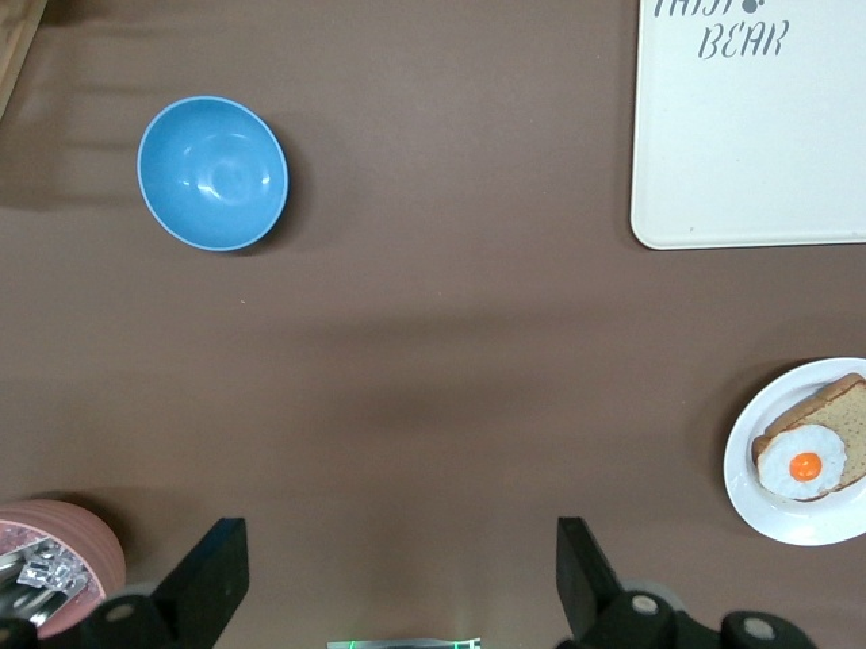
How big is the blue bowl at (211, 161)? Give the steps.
Real span ≈ 13.4 cm
Edge pixels: (162, 223), (263, 122)
Span in the image = √((263 - 162)² + (223 - 122)²) = 143 px
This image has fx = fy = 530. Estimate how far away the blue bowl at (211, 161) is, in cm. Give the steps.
Distance from the camera = focal length × real span / span in the image = 530 × 13.4 / 143 = 49.7 cm
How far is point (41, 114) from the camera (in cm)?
50.3
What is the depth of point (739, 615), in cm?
10.0
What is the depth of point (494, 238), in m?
0.533
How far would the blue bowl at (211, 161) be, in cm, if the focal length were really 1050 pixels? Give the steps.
Distance from the camera = focal length × real span / span in the image = 1050 × 13.4 / 143 = 98.4 cm
